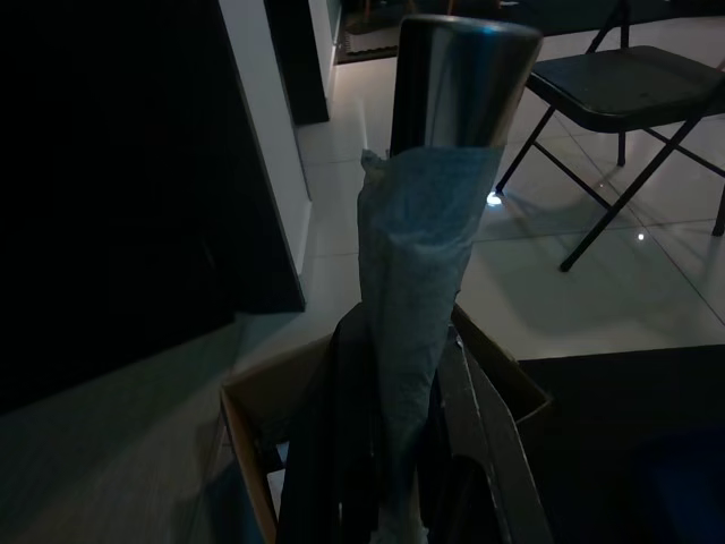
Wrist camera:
- is pixel (253,125) nearer to camera compared to pixel (709,255)
[A] Yes
[B] No
- [A]
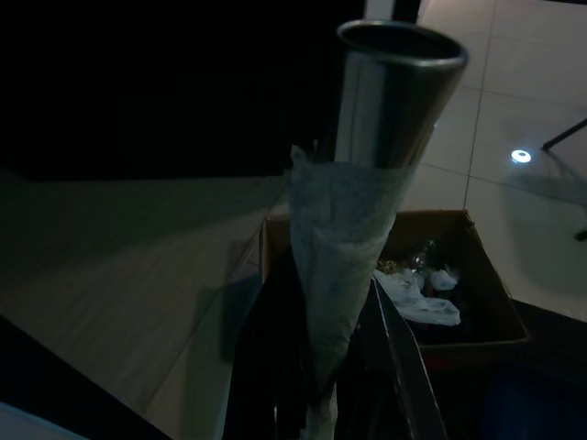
- is pixel (470,192) nearer to camera compared to pixel (149,300)
[A] No
[B] Yes
- [A]
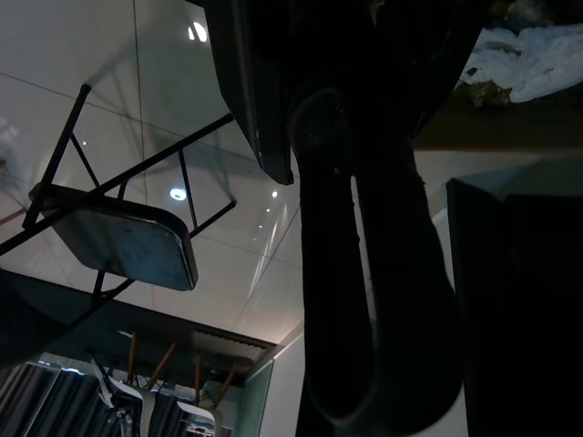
- is pixel (516,170) nearer to camera compared to pixel (466,421)
[A] No
[B] Yes
- [A]
